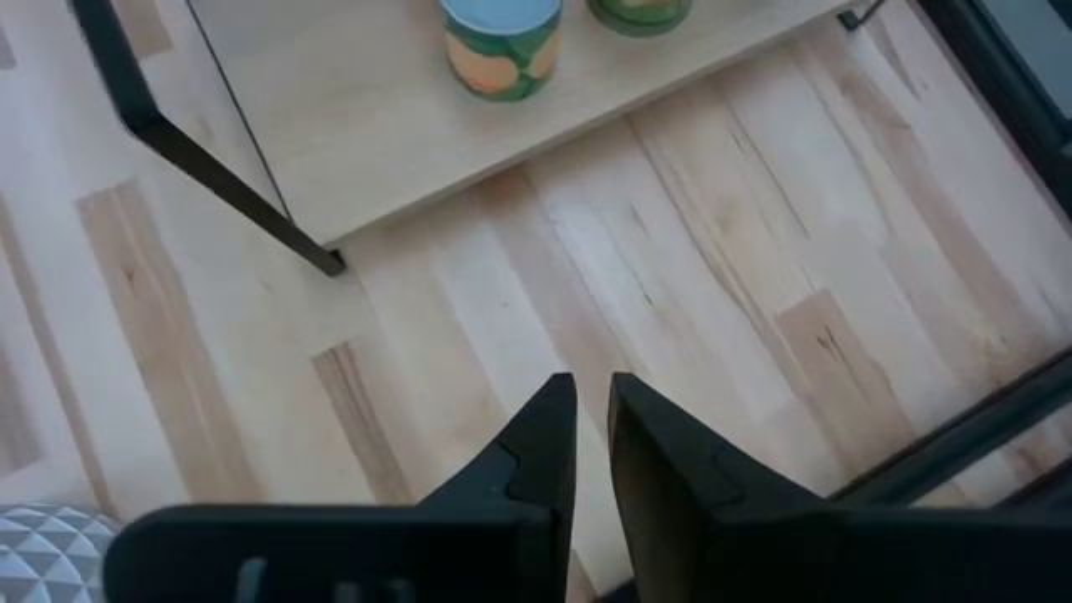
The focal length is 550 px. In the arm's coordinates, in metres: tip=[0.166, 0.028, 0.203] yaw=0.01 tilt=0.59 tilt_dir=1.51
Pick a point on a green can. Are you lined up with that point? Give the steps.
Green can: at (505, 36)
Spot straight below the gripper: (545, 421)
Offset right in the image ≈ -0.024 m
Offset up in the image ≈ 0.174 m
Image right, in the arm's axes = (cos(yaw), sin(yaw)) = (cos(0.01), sin(0.01)) = (1.000, 0.010)
Image up, in the arm's axes = (-sin(yaw), cos(yaw)) = (-0.010, 1.000)
Move = offset right * image right + offset up * image up = -0.024 * (1.000, 0.010) + 0.174 * (-0.010, 1.000) = (-0.026, 0.174) m
Goal = tip + move = (0.166, 0.028) + (-0.026, 0.174) = (0.140, 0.202) m
Distance to move = sqrt((-0.026)^2 + 0.174^2) = 0.176 m
Lined up (within 0.02 m)? 0.176 >= 0.02, so no
